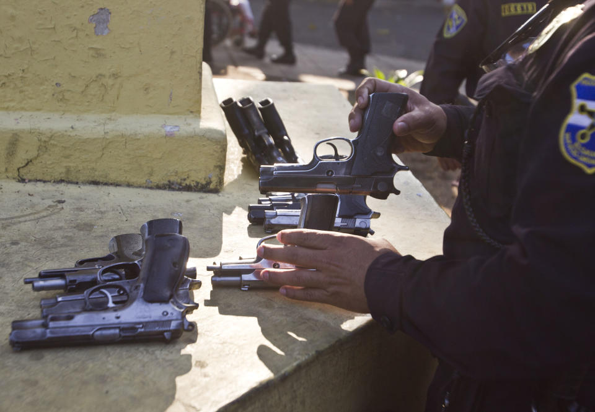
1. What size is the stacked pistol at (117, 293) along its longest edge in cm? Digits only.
20.7
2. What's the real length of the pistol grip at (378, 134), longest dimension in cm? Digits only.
10.1
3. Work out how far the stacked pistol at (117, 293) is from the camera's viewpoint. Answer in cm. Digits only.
92.6
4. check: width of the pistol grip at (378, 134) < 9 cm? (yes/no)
yes
